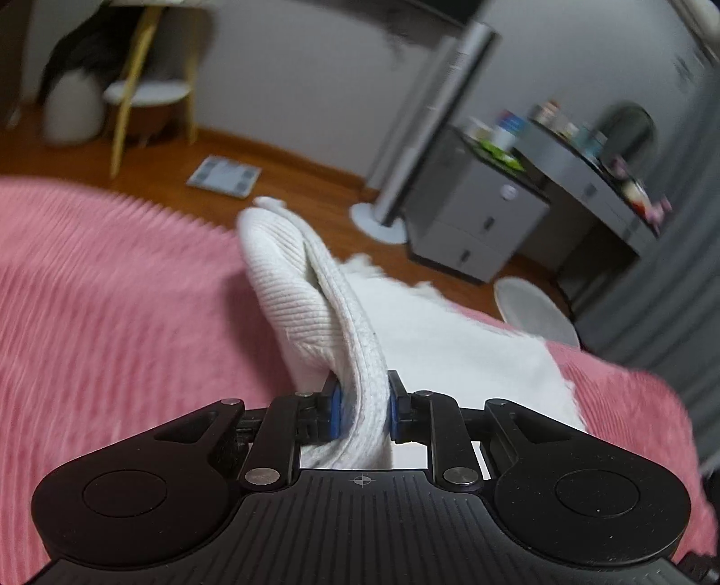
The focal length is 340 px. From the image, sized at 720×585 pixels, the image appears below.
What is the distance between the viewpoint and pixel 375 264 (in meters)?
1.290

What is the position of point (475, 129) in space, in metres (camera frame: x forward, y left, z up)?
(1.239, -0.484, 0.721)

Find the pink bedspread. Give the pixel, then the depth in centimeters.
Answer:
[90, 293], 20.9 centimeters

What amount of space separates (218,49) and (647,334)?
2.441 m

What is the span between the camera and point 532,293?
1.676m

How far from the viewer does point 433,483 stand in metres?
0.061

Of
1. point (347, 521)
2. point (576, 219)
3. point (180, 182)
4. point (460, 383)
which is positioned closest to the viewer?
point (347, 521)

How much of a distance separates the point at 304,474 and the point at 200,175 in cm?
142.0

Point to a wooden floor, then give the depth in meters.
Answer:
(298, 186), 1.444 meters

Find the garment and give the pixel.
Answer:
[315,293]

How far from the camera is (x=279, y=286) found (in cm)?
15.8

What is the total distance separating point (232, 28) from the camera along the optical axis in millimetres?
1037

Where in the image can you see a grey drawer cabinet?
[482, 225]

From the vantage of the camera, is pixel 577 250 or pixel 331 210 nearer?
pixel 331 210

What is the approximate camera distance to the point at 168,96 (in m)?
1.020

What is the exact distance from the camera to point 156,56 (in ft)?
3.380

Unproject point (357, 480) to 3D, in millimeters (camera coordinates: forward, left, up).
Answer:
(62, 1, -37)

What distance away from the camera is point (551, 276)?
199.2 cm

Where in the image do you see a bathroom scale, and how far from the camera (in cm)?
[224, 174], 127.0 cm

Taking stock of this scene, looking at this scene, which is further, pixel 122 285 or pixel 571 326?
pixel 571 326

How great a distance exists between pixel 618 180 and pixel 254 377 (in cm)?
201.1

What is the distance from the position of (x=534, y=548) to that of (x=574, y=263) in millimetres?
2216
